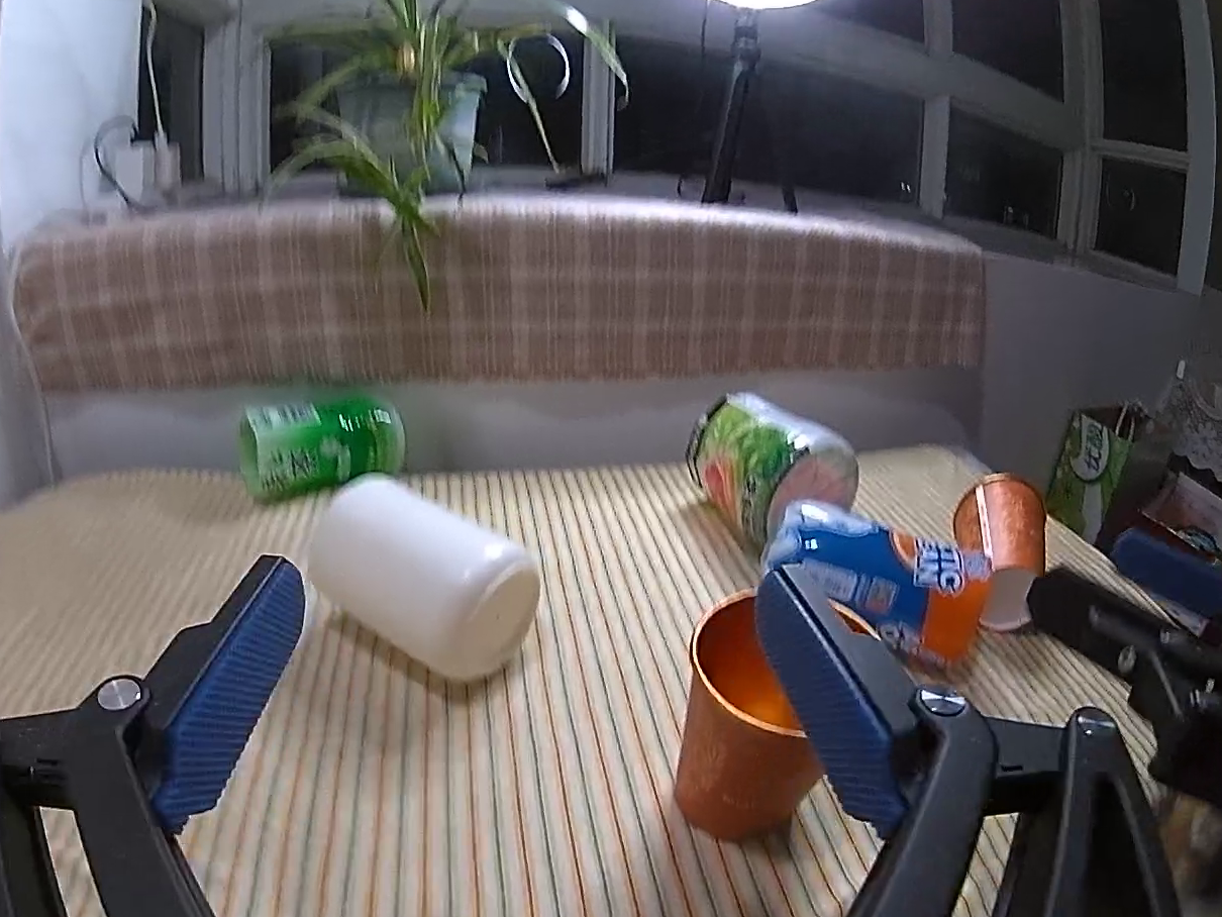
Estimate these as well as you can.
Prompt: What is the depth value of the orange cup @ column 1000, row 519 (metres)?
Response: about 0.293 m

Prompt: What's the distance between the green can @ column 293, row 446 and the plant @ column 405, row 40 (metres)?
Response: about 0.380 m

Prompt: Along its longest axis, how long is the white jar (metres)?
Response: about 0.113 m

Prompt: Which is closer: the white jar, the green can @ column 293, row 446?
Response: the white jar

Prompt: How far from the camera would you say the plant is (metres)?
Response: about 0.501 m

